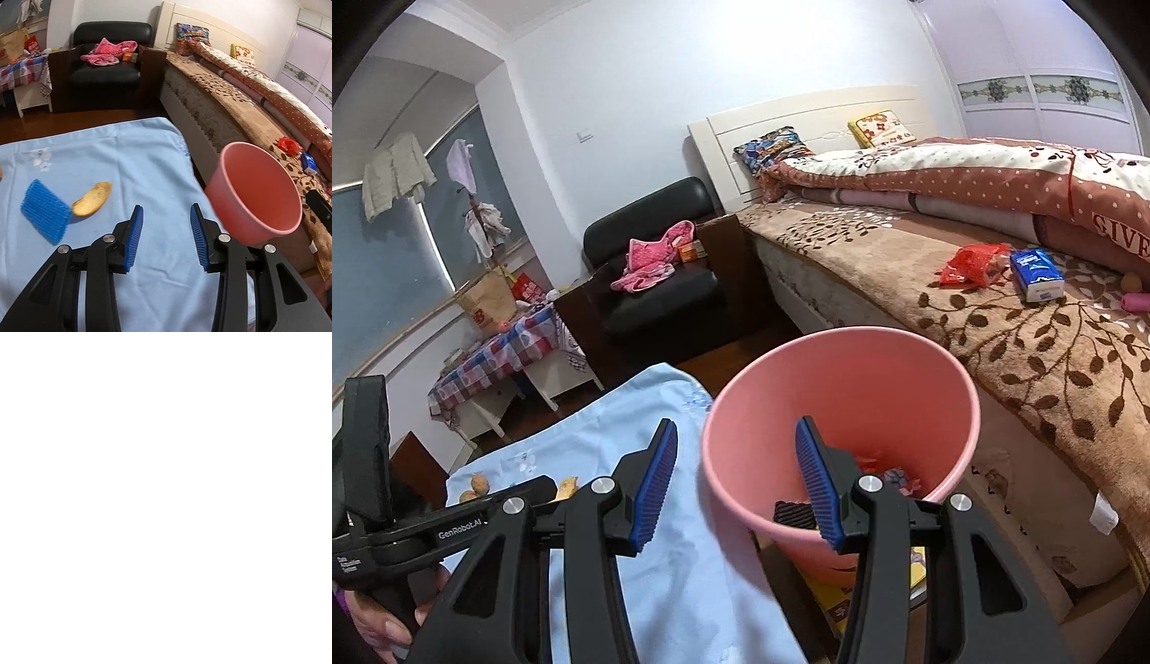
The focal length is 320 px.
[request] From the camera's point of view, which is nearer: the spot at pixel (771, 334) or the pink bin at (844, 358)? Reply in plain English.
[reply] Looks like the pink bin at (844, 358).
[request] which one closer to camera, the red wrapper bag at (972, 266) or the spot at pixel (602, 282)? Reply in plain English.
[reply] The nearer one is the red wrapper bag at (972, 266).
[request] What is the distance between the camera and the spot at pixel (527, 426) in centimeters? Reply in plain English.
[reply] Approximately 152.5 cm.
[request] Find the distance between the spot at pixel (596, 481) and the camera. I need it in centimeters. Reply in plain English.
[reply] It's about 7.5 cm away.
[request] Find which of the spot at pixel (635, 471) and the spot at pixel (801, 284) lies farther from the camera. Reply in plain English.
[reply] That would be the spot at pixel (801, 284).
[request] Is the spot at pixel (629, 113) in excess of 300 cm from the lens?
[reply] no
